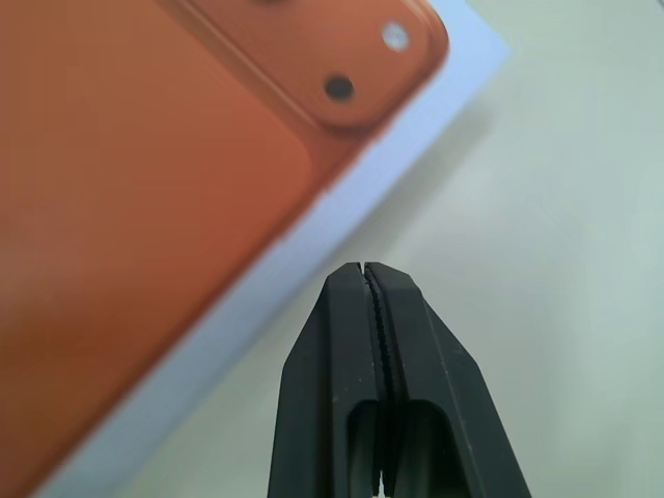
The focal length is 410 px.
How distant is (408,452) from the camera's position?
6.2 cm

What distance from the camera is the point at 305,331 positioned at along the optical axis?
73 mm

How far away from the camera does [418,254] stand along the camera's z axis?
0.453ft

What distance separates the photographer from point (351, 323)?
7.0 cm

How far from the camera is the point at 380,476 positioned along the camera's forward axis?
0.065 metres

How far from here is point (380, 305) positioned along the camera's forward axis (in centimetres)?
7.6

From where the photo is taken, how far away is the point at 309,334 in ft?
0.236

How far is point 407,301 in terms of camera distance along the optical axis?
0.075 metres

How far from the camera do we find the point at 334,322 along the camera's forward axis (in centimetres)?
7.0
